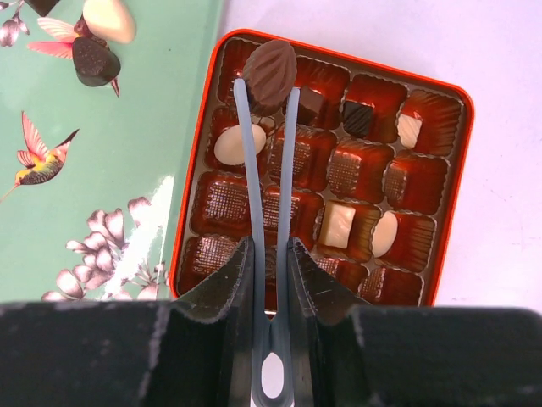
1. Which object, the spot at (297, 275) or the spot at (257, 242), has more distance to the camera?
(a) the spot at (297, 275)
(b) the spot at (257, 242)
b
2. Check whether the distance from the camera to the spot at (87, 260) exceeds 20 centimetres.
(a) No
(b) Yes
b
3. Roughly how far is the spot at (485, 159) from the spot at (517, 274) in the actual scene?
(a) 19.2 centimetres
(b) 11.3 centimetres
b
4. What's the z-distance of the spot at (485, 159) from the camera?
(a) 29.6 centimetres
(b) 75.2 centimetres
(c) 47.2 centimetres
a
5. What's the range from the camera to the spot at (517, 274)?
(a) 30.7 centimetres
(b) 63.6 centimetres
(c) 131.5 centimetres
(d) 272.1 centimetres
a
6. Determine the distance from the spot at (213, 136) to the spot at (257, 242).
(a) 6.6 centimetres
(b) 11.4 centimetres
b
